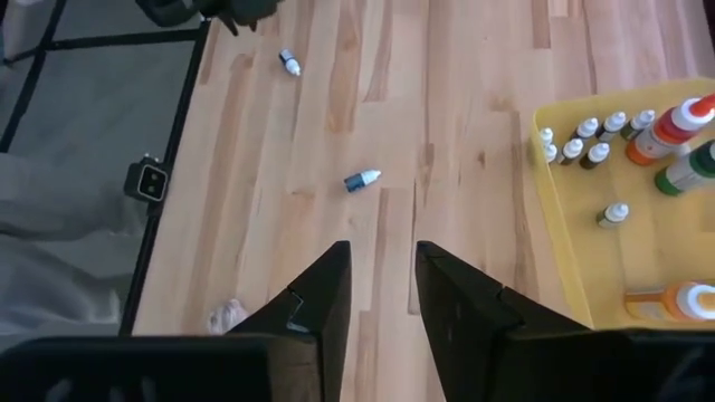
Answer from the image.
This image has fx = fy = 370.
**Question:** If you covered the half of the photo that does show the small white-capped bottle at 611,217, which half would stay visible, left or right?
**Answer:** left

**Question:** If the arm reached for the image centre instead of the small white-capped bottle at 611,217, which way would it need to shift to reach the small white-capped bottle at 611,217, right or left?
**Answer:** right

